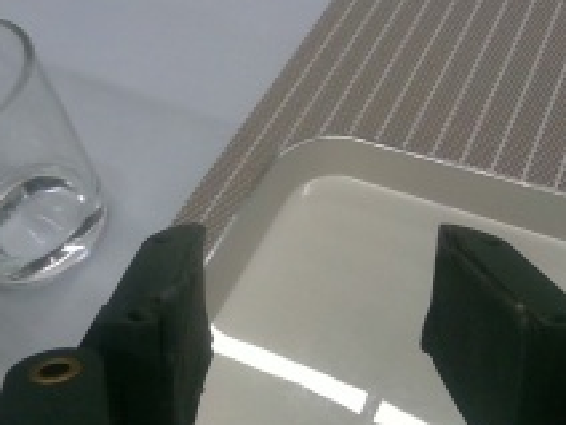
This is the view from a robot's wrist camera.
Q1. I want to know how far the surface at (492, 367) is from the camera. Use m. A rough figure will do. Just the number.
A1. 0.08

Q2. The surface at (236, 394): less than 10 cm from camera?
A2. Nope.

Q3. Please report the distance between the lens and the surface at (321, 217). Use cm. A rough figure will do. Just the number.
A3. 24

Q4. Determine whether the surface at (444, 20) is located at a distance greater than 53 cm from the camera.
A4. Nope.

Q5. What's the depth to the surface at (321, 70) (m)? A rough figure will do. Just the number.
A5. 0.30

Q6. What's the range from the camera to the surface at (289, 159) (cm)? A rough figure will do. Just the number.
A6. 24

